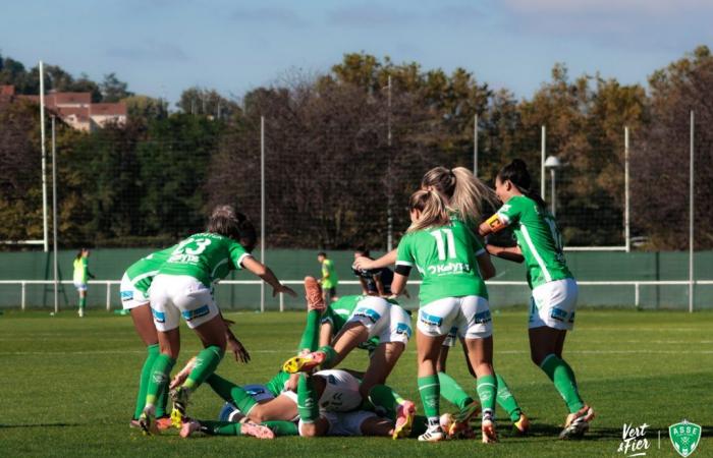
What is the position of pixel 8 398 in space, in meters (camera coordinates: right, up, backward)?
(-3.58, -1.75, -13.01)

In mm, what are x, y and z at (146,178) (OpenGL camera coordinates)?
(-7254, 1739, -43531)

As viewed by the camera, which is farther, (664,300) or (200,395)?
(664,300)

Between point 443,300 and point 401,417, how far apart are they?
96 cm

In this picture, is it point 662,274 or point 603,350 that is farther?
point 662,274

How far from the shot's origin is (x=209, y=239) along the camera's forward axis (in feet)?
32.9

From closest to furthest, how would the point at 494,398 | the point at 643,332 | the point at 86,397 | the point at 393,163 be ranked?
the point at 494,398 < the point at 86,397 < the point at 643,332 < the point at 393,163

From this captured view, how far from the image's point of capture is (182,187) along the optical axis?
43625 mm

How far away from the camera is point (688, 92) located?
46438 millimetres

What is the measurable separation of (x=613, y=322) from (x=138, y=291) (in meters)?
20.9

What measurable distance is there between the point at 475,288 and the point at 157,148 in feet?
117

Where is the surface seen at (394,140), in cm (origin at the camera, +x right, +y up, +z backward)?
(134, 309, -4431)

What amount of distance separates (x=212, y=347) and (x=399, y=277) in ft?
5.32

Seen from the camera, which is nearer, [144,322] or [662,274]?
[144,322]

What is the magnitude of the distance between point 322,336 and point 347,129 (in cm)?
3389

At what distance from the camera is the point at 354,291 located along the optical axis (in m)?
37.5

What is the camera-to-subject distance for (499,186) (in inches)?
400

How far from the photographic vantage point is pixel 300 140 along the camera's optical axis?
43000mm

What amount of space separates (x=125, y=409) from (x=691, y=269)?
1045 inches

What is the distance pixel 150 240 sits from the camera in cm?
4278

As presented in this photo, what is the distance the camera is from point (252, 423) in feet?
32.0

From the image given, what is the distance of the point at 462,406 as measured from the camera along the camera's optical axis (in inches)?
389

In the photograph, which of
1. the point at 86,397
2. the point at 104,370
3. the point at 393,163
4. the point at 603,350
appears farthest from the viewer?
the point at 393,163
